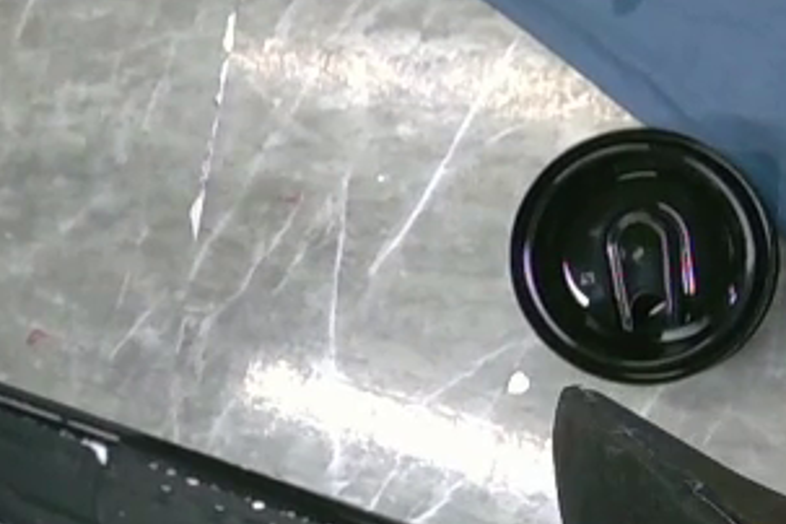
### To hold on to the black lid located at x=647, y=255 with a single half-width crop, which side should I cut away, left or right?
Left.

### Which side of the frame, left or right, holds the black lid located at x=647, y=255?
Right.

